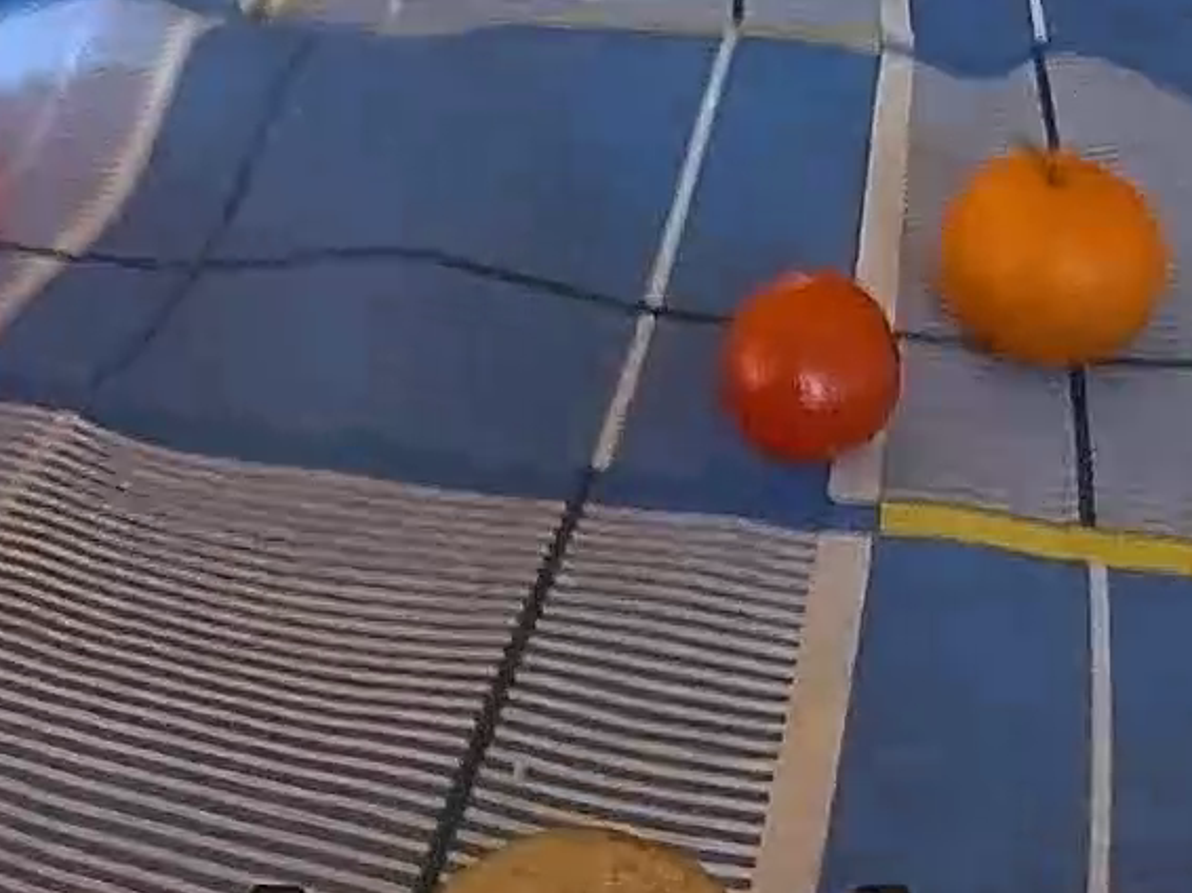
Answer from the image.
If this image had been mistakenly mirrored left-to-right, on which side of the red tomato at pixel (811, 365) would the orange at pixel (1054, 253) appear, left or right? Left
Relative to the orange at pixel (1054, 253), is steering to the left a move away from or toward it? Away from
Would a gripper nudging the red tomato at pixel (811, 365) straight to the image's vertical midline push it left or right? Left
